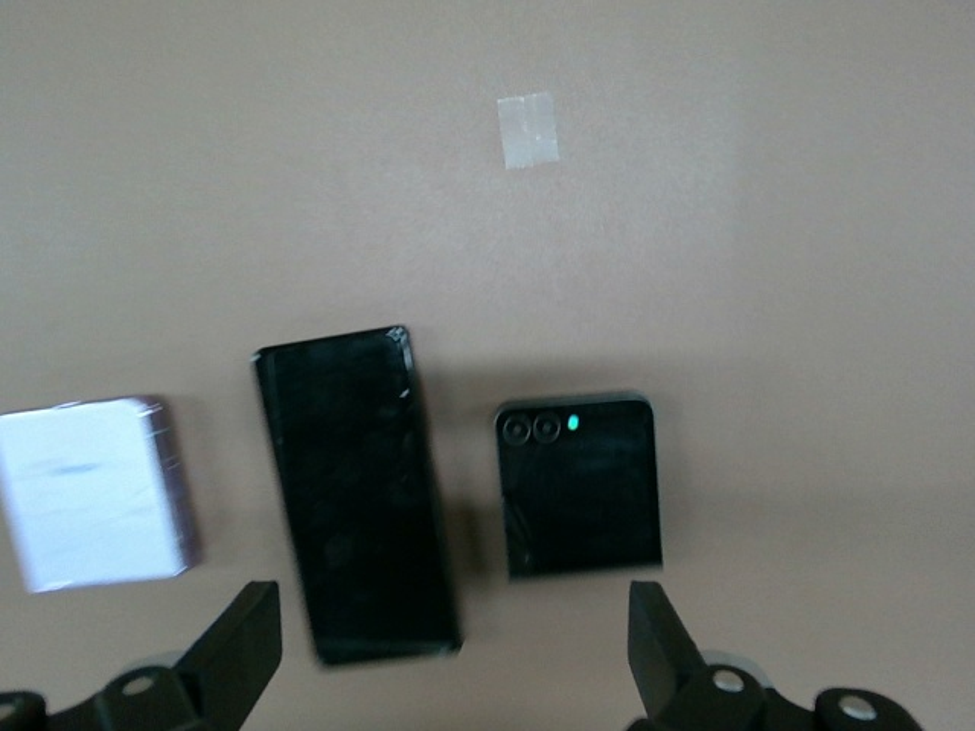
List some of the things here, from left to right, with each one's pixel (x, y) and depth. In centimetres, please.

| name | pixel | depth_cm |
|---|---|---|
| white box | [92, 492] | 26.6 |
| black smartphone | [346, 422] | 26.6 |
| clear tape piece | [527, 124] | 25.6 |
| black smartphone | [579, 478] | 26.3 |

